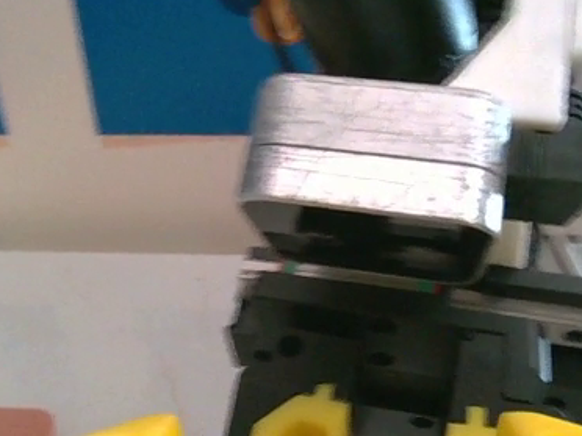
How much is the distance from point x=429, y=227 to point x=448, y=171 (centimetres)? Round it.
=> 1 centimetre.
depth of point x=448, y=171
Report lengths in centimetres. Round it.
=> 9 centimetres.
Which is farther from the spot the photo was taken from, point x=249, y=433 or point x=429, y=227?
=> Point x=249, y=433.
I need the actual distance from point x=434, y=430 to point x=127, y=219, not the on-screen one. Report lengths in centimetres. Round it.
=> 67 centimetres.
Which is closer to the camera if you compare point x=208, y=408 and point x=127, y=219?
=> Point x=208, y=408.
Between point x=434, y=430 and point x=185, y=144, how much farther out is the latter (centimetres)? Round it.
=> 57 centimetres.
